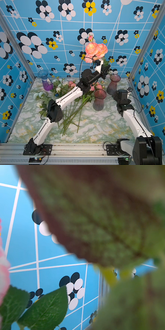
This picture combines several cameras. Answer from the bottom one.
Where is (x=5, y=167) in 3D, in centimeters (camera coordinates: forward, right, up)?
(31.0, -15.8, 16.2)

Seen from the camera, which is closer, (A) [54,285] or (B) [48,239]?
(B) [48,239]

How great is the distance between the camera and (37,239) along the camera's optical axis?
1.260 feet

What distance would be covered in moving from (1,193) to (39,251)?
0.152m

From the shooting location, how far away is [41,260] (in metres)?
0.404

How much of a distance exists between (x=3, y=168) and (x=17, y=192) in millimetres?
48

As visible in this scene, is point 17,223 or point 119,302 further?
point 17,223

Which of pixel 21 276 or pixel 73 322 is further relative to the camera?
pixel 73 322

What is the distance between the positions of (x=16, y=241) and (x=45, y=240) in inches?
2.70

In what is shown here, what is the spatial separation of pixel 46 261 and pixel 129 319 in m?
0.385

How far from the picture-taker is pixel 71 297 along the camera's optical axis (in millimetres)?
513

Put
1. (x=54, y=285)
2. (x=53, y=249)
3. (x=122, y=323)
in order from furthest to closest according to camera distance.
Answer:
(x=54, y=285)
(x=53, y=249)
(x=122, y=323)

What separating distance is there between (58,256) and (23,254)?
9.9 centimetres

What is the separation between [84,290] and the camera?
0.555 metres

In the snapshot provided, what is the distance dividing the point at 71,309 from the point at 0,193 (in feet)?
1.359

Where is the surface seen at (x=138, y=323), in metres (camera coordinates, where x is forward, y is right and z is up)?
(0.046, 0.021, -0.027)

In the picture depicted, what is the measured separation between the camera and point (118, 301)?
55 millimetres

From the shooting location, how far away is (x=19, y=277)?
14.86 inches

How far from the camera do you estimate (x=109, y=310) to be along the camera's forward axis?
0.187 ft

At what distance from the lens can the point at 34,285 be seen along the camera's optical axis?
40.7 centimetres

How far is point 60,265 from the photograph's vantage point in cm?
45.1

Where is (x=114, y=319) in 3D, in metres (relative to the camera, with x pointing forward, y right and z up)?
(0.053, 0.014, -0.029)

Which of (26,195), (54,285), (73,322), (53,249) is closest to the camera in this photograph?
(26,195)
